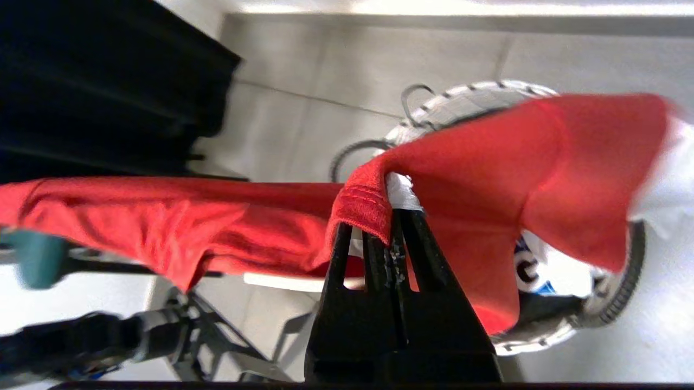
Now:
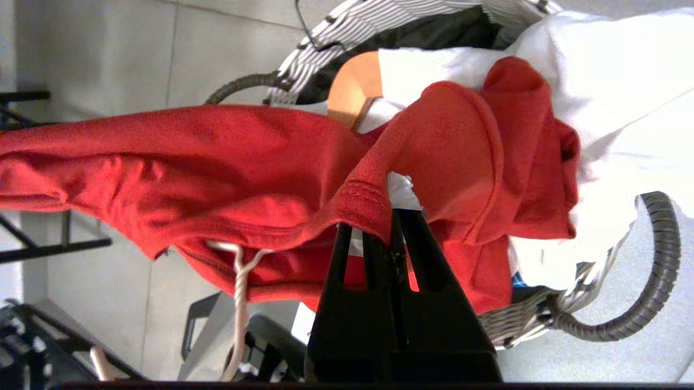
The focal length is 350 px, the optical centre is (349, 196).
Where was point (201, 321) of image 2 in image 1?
[293, 336]
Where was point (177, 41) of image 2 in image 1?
[304, 123]
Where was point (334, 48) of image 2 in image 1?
[426, 126]
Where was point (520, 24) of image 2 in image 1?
hidden
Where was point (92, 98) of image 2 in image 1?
[234, 162]
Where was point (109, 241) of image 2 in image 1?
[221, 275]
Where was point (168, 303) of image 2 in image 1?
[257, 334]
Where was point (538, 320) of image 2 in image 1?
[566, 322]
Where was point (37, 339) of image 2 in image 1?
[192, 311]
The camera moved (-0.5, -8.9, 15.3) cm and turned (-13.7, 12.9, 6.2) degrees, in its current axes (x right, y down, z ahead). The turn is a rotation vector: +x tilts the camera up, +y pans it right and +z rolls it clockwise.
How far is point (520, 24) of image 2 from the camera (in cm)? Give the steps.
Same point in image 1: hidden, so can't triangulate
Depth ≈ 29.2 cm
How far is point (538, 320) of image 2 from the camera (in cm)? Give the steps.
Same point in image 1: (566, 322)
Lens distortion: small
Corrected for the turn = (566, 322) rotated by (13.7, -12.9, -6.2) degrees = (468, 209)
Shift in y = 209 − 320 = -111 px
Pixels from centre = 209 − 196 = 13 px
Depth = (focal length × move down − pixels from centre × move ahead) / shift = (350 × (-8.9) − 13 × 15.3) / (-111) = (-3115 − 198.9) / (-111) = -3313.9 / (-111) = 29.9 cm
